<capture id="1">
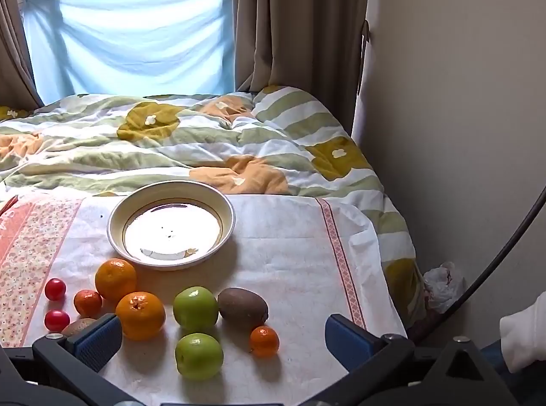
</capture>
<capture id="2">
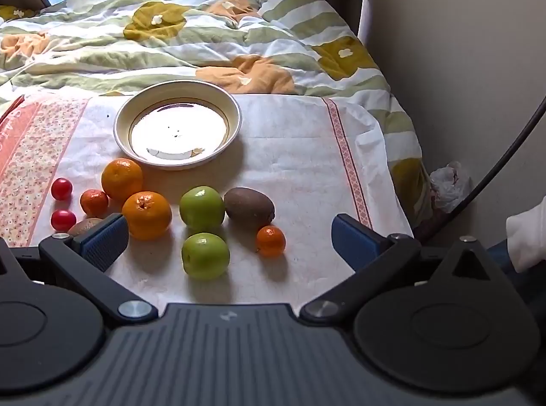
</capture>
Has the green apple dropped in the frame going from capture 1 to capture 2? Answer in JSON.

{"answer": "no"}

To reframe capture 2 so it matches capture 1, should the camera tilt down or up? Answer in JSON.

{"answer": "up"}

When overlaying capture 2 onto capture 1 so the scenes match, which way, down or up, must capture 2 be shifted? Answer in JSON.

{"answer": "down"}

